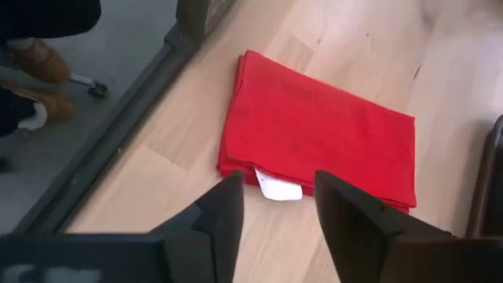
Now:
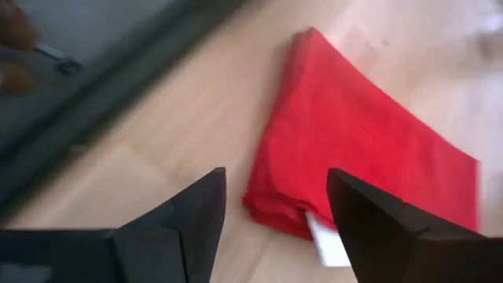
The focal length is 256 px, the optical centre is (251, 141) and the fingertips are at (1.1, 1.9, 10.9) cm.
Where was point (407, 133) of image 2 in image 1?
[340, 105]
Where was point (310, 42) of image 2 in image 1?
[247, 62]
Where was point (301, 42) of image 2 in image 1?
[241, 63]
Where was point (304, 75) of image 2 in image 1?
[243, 84]
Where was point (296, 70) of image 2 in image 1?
[239, 81]
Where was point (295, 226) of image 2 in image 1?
[247, 178]
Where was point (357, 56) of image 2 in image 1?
[295, 57]
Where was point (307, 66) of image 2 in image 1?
[245, 78]
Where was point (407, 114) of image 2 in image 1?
[340, 92]
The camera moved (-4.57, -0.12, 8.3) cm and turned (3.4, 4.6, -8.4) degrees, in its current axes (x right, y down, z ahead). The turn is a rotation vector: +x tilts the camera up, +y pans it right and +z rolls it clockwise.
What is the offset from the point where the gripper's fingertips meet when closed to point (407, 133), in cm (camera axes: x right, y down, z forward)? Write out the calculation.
Same point in image 1: (340, 105)
Lens distortion: small
Corrected for the turn = (340, 105) rotated by (-3.4, -4.6, 8.4) degrees = (320, 133)
Parallax in x = 320 - 407 = -87 px
Pixels from centre = 320 - 251 = 69 px
Depth = (focal length * move right - pixels from centre * move ahead) / parallax = (256 * (-4.57) - 69 * 8.3) / (-87) = (-1169.92 - 572.7) / (-87) = -1742.62 / (-87) = 20.0 cm
Right of the camera = (x - centre x) * depth / focal length = (407 - 251) * 20.0 / 256 = 12.2 cm
Down from the camera = (y - centre y) * depth / focal length = (133 - 141) * 20.0 / 256 = -0.6 cm
From the fingertips = (right, down, depth) - fingertips = (12.2, -0.6, 20.0) - (1.1, 1.9, 10.9) = (11.1, -2.5, 9.1) cm
If I closed now, would that point be between the fingertips? no
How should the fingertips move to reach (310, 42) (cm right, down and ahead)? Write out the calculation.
Same point in image 1: (247, 62)
Lens distortion: small
Corrected for the turn = (247, 62) rotated by (-3.4, -4.6, 8.4) degrees = (237, 77)
Parallax in x = 237 - 310 = -73 px
Pixels from centre = 237 - 251 = -14 px
Depth = (focal length * move right - pixels from centre * move ahead) / parallax = (256 * (-4.57) - (-14) * 8.3) / (-73) = (-1169.92 - (-116.2)) / (-73) = -1053.72 / (-73) = 14.4 cm
Right of the camera = (x - centre x) * depth / focal length = (310 - 251) * 14.4 / 256 = 3.3 cm
Down from the camera = (y - centre y) * depth / focal length = (42 - 141) * 14.4 / 256 = -5.6 cm
From the fingertips = (right, down, depth) - fingertips = (3.3, -5.6, 14.4) - (1.1, 1.9, 10.9) = (2.2, -7.5, 3.5) cm
If I closed now, would that point be between the fingertips? no
